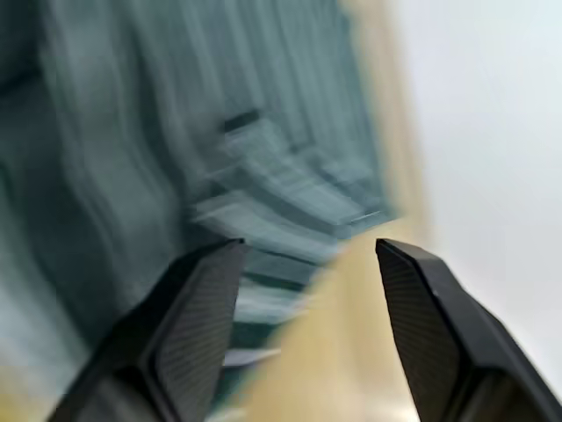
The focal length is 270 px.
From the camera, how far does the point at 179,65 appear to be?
0.153 metres

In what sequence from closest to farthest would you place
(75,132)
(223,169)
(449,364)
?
(449,364), (75,132), (223,169)

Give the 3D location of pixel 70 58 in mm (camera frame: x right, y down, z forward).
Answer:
(-87, -69, 109)

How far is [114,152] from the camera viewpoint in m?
0.124

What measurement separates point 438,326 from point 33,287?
0.484 feet

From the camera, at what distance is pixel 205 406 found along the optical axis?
7.4 cm

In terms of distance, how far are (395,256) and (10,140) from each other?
14.8 centimetres

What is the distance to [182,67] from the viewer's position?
0.505 ft

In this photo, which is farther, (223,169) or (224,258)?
(223,169)

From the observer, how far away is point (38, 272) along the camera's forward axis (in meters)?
0.111

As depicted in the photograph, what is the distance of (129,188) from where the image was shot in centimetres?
12.9

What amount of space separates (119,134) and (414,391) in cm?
15.1

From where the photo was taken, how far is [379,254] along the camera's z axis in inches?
3.71

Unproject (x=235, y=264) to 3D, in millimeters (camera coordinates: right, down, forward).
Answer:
(-16, 13, 92)

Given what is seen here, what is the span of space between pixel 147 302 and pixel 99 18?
13.5 cm

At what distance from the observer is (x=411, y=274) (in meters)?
0.071

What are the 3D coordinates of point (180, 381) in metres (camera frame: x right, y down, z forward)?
(-0.024, 0.036, 0.062)

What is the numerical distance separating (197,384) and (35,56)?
0.429ft

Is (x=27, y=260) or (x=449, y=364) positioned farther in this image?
(x=27, y=260)

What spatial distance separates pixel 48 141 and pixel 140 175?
36 mm

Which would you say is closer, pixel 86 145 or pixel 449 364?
pixel 449 364

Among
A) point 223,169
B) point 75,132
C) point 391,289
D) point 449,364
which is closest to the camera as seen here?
point 449,364

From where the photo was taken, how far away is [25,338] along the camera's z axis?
10.9cm
